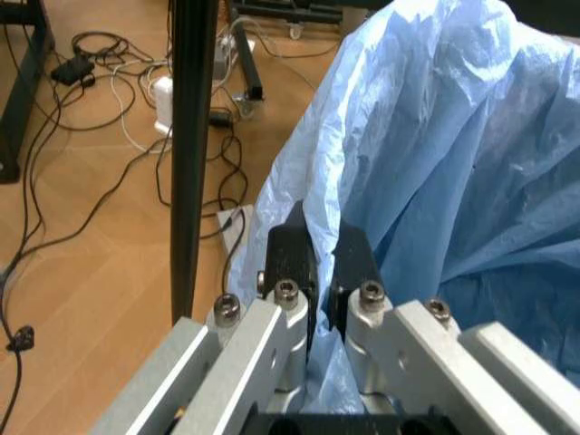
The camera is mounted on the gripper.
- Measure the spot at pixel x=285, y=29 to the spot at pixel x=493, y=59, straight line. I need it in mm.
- 2092 mm.
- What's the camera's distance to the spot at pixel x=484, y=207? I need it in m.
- 0.179 m.
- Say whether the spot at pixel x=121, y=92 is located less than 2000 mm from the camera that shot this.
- Yes.
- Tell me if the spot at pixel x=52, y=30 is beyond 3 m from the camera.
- No.
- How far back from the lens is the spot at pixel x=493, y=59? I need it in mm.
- 127 mm.
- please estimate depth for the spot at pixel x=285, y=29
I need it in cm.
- 200.5 cm.
